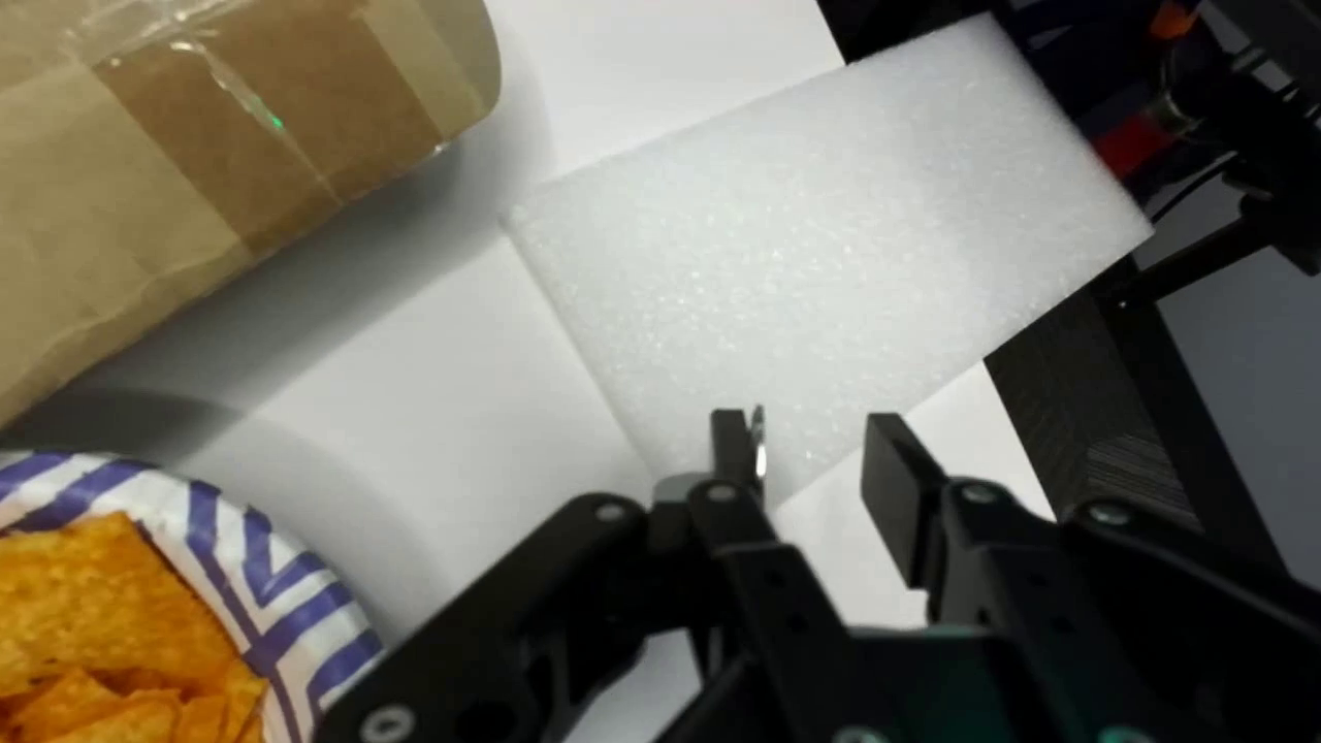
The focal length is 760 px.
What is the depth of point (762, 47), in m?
0.285
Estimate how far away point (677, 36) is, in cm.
27.6
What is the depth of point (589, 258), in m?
0.223
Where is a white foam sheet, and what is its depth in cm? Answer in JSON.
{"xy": [791, 261], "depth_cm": 24.1}
